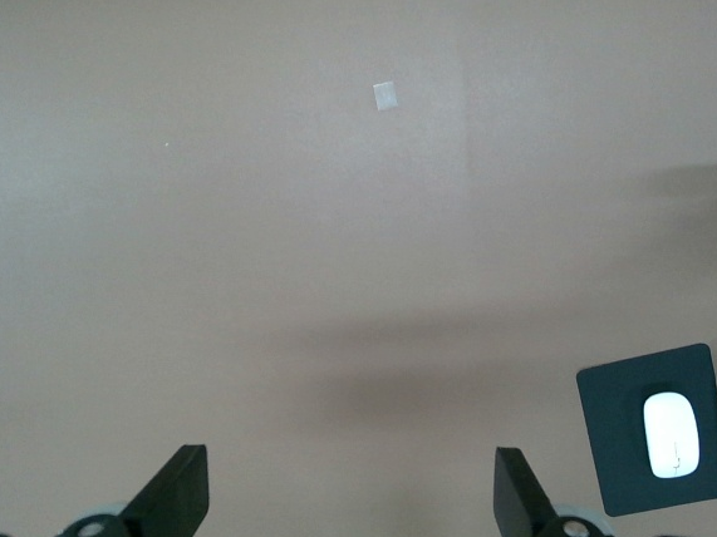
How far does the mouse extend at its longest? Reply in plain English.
My estimate is 0.111 m.
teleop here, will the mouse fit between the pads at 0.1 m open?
Yes.
